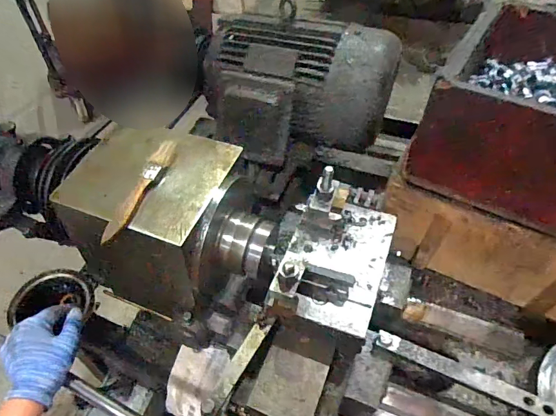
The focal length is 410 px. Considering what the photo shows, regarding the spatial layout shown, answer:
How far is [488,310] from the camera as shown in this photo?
27.48 inches

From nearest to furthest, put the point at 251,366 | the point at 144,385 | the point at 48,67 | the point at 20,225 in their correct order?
1. the point at 251,366
2. the point at 20,225
3. the point at 144,385
4. the point at 48,67

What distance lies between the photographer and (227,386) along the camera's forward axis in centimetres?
41.7

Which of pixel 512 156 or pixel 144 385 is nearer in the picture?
pixel 512 156

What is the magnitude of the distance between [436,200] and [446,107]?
143mm

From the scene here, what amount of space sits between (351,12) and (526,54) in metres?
0.665

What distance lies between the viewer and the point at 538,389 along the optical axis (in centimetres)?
47.1

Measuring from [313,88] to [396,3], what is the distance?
27.66 inches

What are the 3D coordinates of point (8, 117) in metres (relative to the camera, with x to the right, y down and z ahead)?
(-0.474, -0.160, 0.662)

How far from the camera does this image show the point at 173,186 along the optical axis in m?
0.441

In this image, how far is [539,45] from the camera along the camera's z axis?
2.181 ft

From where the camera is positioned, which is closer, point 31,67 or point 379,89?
point 379,89

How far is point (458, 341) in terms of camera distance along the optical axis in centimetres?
54.3

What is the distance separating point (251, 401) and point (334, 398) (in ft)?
0.299

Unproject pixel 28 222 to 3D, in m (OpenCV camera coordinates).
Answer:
(-0.341, 0.019, 0.511)

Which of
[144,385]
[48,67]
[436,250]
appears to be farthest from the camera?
[48,67]

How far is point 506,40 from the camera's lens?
0.678 m

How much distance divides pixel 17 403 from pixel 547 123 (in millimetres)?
640

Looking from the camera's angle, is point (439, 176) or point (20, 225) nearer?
point (20, 225)

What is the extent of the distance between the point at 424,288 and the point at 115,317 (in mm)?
514

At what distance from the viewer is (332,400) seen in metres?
0.440

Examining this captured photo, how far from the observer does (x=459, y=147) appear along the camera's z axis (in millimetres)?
567

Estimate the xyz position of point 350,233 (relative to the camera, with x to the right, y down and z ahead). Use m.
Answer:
(0.086, 0.033, 0.527)
